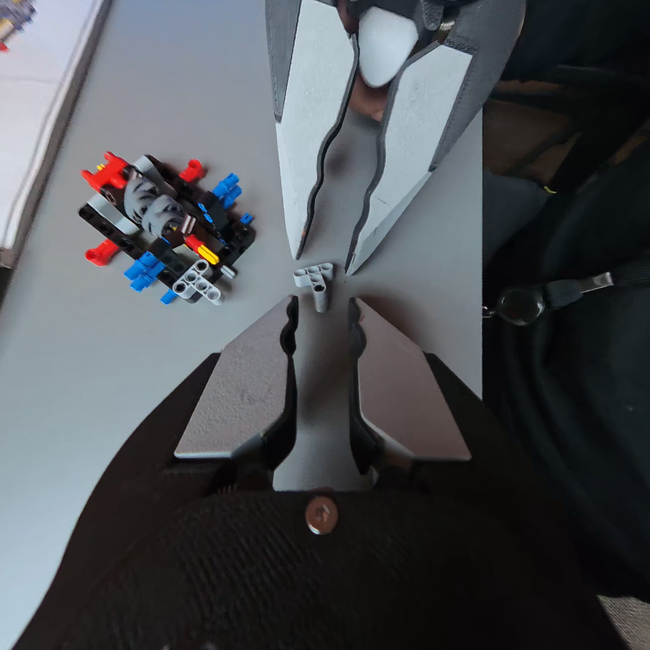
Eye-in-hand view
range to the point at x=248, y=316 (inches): 6
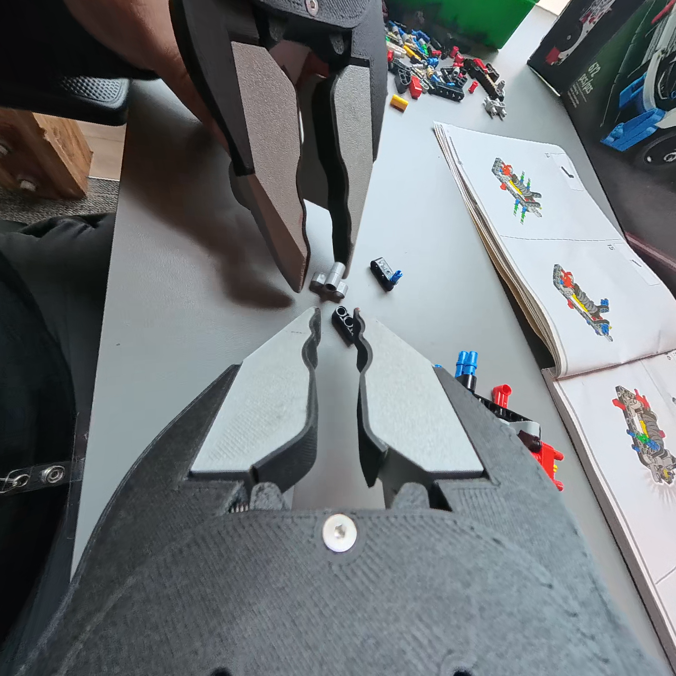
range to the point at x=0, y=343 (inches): 7
